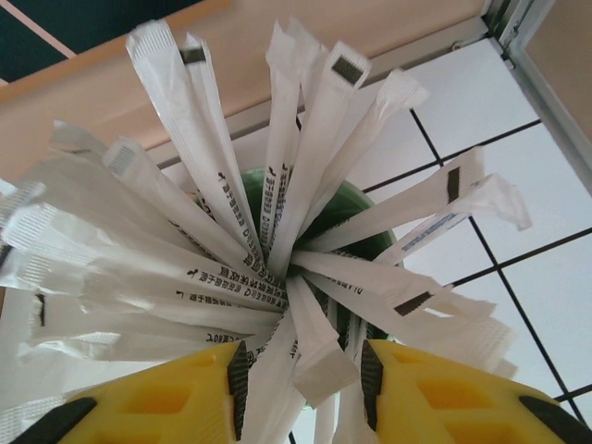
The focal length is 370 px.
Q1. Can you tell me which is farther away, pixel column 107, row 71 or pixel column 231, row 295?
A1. pixel column 107, row 71

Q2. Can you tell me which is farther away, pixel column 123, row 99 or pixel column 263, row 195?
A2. pixel column 123, row 99

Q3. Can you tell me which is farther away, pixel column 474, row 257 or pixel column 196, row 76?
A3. pixel column 474, row 257

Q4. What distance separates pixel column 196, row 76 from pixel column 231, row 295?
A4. 90 millimetres

